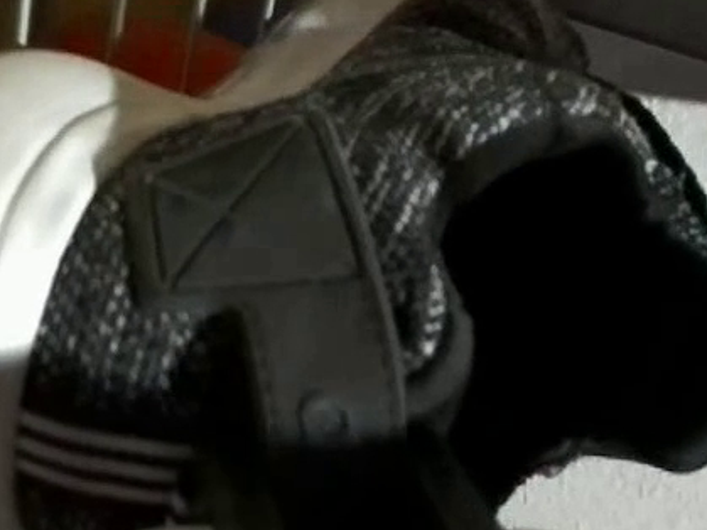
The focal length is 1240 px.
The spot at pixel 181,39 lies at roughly 24 inches from the camera.
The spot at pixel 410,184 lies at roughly 7 inches from the camera.
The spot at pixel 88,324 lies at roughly 6 inches from the camera.
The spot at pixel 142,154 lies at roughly 7 inches from the camera.
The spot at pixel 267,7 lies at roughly 29 inches from the camera.
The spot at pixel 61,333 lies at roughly 6 inches from the camera.
